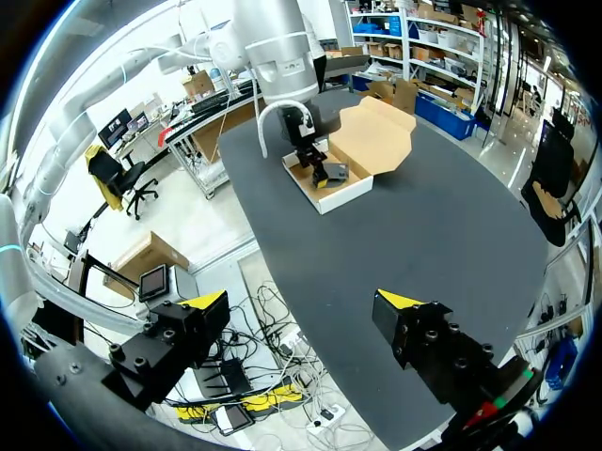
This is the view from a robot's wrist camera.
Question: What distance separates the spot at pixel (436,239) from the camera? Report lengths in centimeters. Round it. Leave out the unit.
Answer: 34

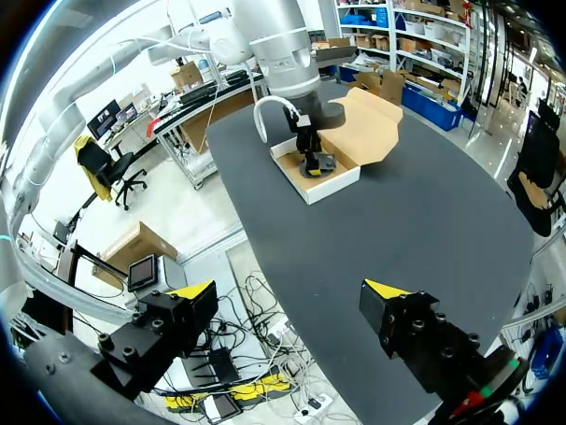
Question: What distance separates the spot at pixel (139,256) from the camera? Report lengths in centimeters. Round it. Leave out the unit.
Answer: 107

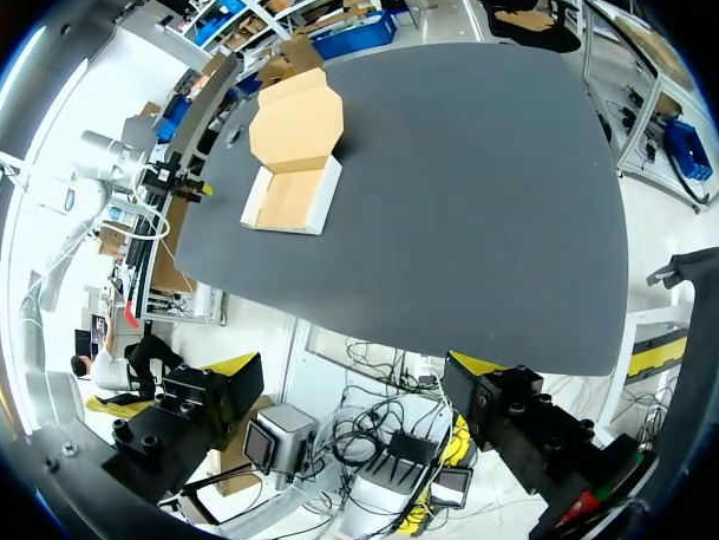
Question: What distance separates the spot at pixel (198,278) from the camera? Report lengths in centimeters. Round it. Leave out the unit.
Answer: 60

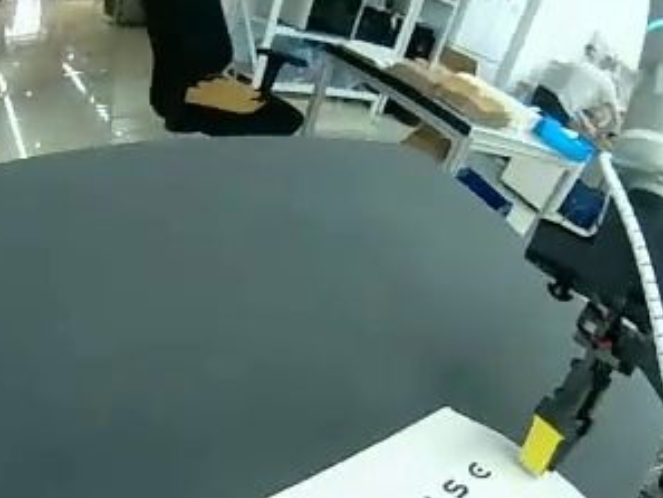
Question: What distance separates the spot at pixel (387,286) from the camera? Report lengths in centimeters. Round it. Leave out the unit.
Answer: 51

